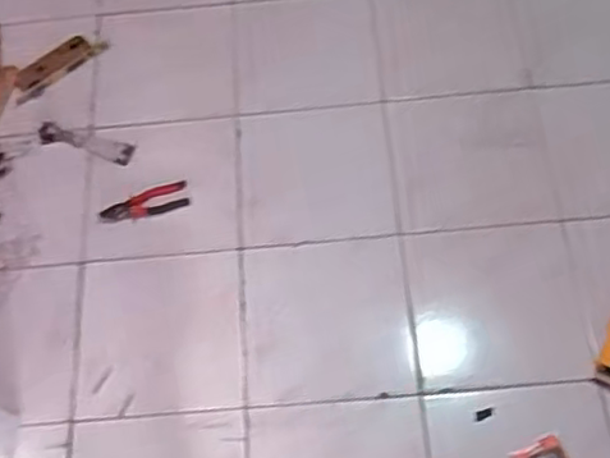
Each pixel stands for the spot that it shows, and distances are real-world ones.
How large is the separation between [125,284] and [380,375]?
0.507m

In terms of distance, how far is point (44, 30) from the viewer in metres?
1.790

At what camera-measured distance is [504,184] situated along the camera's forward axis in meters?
1.506

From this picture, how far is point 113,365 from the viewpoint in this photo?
143.8 cm

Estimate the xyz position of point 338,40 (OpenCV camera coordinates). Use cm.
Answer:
(7.1, -40.6, 170.2)

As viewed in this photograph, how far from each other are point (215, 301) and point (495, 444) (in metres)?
0.556

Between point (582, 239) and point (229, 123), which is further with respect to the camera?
point (229, 123)

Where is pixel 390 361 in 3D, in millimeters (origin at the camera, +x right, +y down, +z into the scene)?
(150, 232, 1385)

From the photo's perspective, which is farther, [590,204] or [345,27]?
[345,27]

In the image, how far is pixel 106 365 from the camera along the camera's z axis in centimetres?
144.1

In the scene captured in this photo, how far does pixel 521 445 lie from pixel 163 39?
1.114 m

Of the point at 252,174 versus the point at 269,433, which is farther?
the point at 252,174

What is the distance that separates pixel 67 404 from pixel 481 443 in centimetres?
72.1

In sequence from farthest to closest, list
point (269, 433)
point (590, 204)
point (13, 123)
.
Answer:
point (13, 123) > point (590, 204) > point (269, 433)

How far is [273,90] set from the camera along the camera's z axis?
64.95 inches

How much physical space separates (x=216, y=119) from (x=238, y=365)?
0.528 m

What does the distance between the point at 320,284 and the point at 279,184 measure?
22.7cm

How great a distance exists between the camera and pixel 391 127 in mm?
1584

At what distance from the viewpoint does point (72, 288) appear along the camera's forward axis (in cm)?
150.1

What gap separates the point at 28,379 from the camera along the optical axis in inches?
56.22

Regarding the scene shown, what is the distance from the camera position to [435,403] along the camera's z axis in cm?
134.8

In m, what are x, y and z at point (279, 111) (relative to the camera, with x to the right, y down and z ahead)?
(-0.053, -0.241, 1.633)

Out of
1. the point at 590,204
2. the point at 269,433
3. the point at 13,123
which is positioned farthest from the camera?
the point at 13,123
